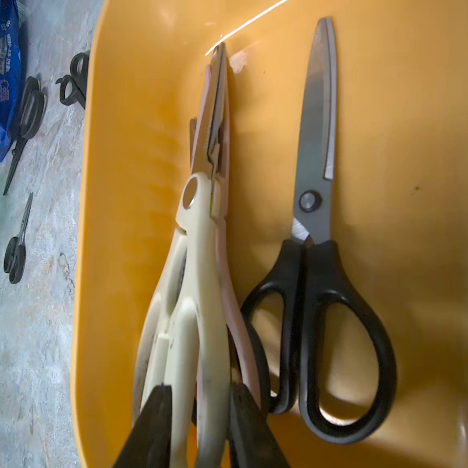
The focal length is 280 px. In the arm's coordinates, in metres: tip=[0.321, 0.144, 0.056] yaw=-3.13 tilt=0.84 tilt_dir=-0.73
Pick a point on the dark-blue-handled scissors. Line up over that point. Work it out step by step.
Dark-blue-handled scissors: pixel (308, 278)
Spot straight below the gripper: (195, 399)
Gap right in the image ~ 0.026 m
Gap up in the image ~ 0.039 m
Image right, in the arm's axes = (cos(yaw), sin(yaw)) = (cos(-3.13), sin(-3.13)) = (-1.000, -0.012)
Image up, in the arm's axes = (-sin(yaw), cos(yaw)) = (0.012, -1.000)
Move = gap right * image right + gap up * image up = 0.026 * (-1.000, -0.012) + 0.039 * (0.012, -1.000) = (-0.026, -0.039) m
Goal = tip + move = (0.321, 0.144) + (-0.026, -0.039) = (0.295, 0.105) m
Distance to move = sqrt((-0.026)**2 + (-0.039)**2) = 0.047 m
Lined up before moving (within 0.02 m)? 0.047 >= 0.02, so no
